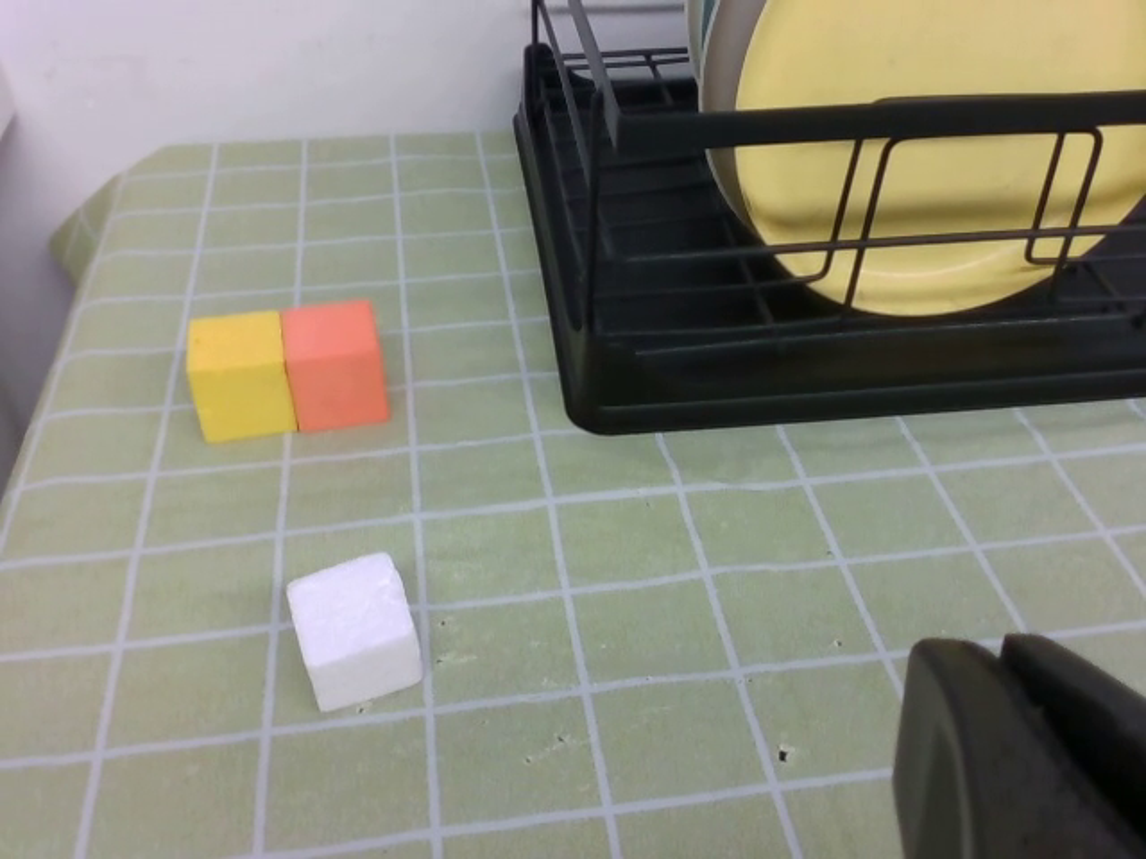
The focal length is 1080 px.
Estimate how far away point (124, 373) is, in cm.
50.2
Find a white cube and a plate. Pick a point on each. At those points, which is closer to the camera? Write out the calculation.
White cube: pixel (360, 648), depth ≈ 34.5 cm
Plate: pixel (817, 52), depth ≈ 45.0 cm
Compare the depths: 34.5 < 45.0
Answer: white cube
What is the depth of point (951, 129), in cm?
39.1
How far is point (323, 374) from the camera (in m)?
0.45
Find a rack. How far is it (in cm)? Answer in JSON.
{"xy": [683, 326], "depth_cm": 48.5}
